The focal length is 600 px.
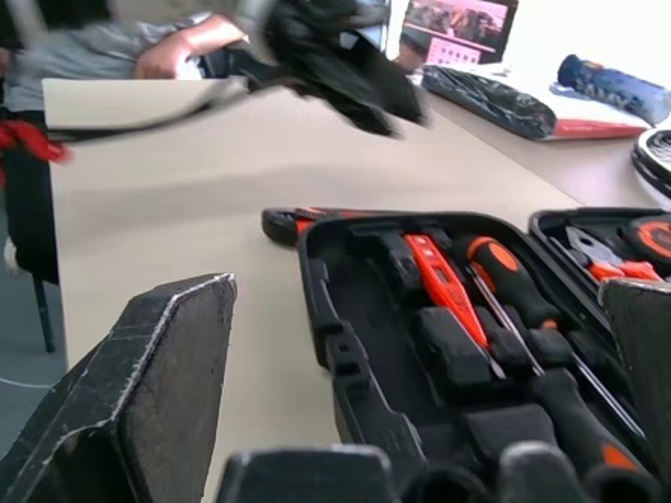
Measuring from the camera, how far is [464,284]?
324mm

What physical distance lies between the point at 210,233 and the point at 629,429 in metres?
0.265

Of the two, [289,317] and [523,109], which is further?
[523,109]

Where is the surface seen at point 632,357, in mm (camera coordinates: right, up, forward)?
(47, -17, 90)

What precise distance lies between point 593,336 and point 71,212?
1.056 feet

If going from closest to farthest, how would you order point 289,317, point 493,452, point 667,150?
point 493,452
point 289,317
point 667,150

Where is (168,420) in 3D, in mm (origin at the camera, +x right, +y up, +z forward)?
(-19, -19, 69)

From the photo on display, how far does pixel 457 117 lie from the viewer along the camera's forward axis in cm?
69.6

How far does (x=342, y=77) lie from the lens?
1.195 ft

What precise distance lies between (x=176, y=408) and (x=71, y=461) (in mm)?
16

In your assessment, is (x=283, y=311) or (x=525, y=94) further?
(x=525, y=94)

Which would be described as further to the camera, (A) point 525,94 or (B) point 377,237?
(A) point 525,94

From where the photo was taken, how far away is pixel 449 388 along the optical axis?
25.4cm

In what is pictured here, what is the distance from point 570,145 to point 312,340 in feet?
1.409

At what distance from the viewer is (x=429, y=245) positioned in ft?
1.131

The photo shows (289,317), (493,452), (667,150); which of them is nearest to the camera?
(493,452)

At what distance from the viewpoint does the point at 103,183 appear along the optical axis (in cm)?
43.8

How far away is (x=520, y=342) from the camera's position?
0.910 feet

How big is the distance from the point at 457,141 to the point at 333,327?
396 millimetres

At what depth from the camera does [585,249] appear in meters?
0.353

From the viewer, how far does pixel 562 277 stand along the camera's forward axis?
31.4 centimetres

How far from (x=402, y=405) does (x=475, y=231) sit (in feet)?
0.505

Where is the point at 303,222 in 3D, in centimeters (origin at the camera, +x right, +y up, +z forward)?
(-1.9, 1.8, 37.2)
